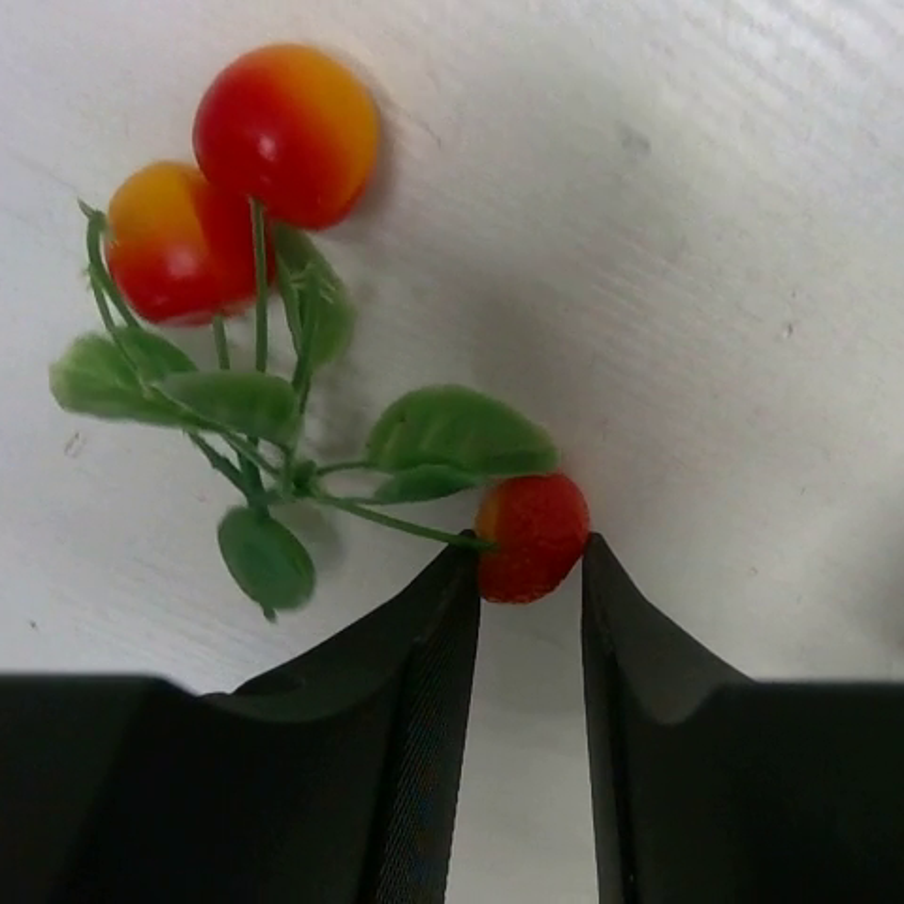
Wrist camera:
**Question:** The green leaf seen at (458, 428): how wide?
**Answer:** It measures about 0.014m.

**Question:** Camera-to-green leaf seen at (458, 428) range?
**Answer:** Roughly 0.125m from the viewpoint.

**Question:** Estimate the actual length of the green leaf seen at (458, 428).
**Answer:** It comes to about 0.030m.

